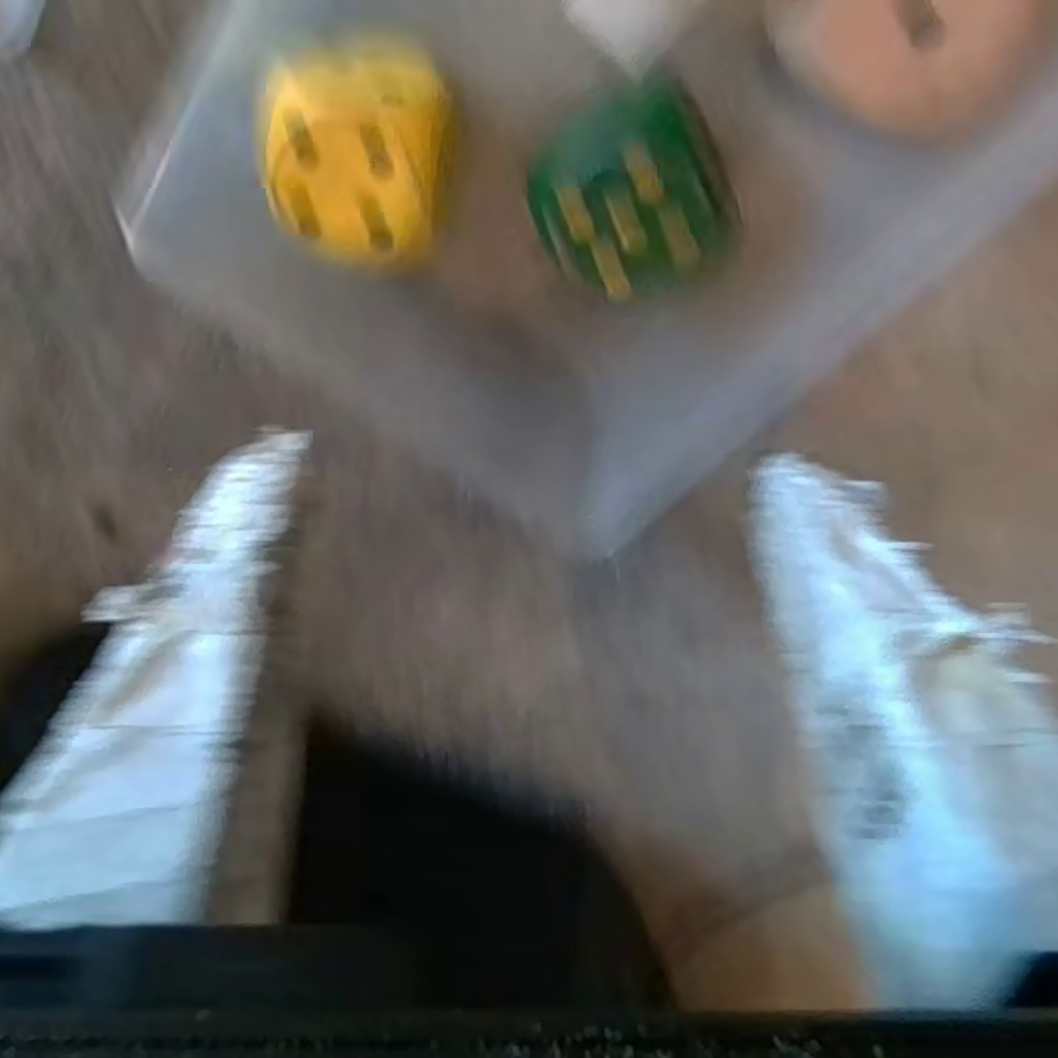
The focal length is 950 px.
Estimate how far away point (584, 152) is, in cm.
27.3
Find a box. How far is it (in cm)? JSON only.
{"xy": [469, 354], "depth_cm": 37.6}
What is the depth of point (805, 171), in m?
0.307
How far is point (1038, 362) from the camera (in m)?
0.336
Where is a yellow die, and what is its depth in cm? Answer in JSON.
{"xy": [357, 149], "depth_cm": 28.1}
